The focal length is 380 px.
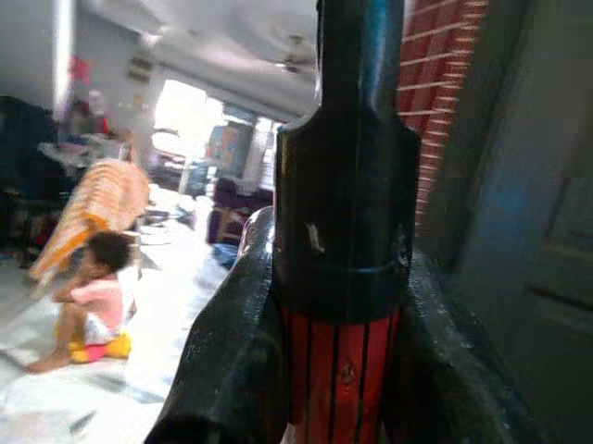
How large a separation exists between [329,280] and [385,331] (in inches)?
0.52

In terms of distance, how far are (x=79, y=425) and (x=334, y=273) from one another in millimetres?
1580

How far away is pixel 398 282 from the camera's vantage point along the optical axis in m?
0.060

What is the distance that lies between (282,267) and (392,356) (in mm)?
24

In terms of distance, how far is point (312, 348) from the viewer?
0.202 ft

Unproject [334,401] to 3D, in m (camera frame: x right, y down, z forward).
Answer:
(0.006, 0.030, 0.064)

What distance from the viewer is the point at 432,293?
0.207ft

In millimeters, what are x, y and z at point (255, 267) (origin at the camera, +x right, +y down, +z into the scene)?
(-8, 8, 69)

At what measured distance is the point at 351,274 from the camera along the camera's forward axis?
0.057 m

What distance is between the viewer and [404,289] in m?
0.062

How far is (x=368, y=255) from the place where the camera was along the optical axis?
0.184 feet

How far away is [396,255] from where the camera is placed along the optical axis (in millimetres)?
58

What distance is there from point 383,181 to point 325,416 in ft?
0.137

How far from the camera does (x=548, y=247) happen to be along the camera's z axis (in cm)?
65.1

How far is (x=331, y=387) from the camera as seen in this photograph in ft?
0.207

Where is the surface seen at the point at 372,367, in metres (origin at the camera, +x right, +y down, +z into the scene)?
(0.012, 0.024, 0.062)

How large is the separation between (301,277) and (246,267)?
0.015m
